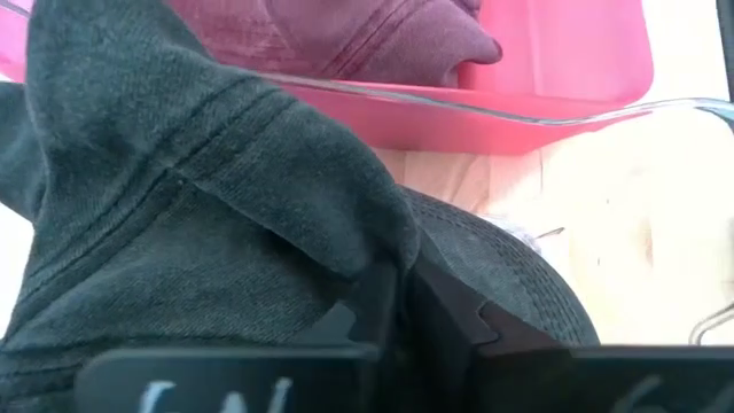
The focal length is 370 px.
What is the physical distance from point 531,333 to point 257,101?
0.080 m

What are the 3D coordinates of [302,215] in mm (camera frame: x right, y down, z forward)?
(-18, 1, 96)

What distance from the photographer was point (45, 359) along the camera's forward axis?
86 millimetres

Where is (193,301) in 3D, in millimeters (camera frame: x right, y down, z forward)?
(-45, 23, 94)

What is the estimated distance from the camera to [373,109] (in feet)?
0.473

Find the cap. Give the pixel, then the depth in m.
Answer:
(173, 207), 0.100 m

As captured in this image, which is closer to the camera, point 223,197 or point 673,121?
point 223,197

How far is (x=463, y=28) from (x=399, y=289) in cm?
13.3

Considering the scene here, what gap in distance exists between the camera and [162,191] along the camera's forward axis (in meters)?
0.098

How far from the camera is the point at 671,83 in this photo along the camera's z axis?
215 mm

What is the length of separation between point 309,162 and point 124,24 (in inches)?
2.36

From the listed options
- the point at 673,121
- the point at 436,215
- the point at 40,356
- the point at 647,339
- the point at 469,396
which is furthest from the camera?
the point at 673,121

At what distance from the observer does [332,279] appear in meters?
0.101

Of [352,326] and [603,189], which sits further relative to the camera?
[603,189]

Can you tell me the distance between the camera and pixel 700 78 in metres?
0.217

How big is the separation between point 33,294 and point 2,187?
0.051m

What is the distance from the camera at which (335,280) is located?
0.330 feet

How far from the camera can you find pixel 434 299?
0.079m
